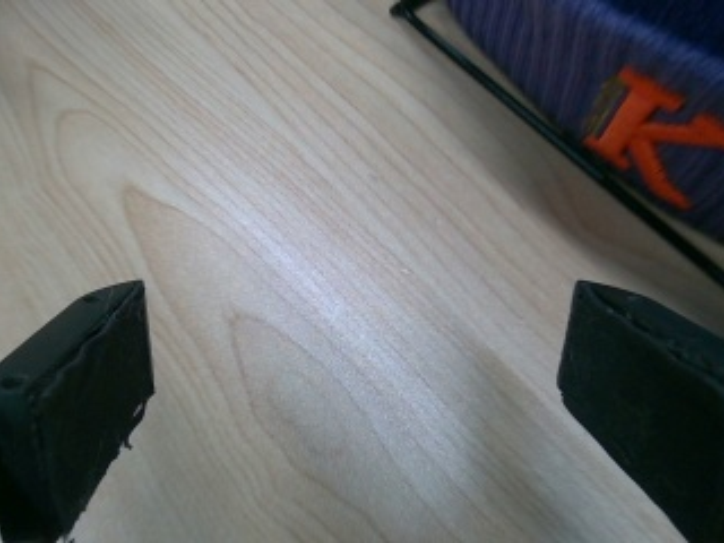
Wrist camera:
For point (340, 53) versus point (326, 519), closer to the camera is point (326, 519).
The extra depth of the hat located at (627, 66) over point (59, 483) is 5 centimeters.
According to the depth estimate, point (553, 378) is 13 centimeters from the camera.
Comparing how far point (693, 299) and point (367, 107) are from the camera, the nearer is point (693, 299).
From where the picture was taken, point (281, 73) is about 17 centimeters away.
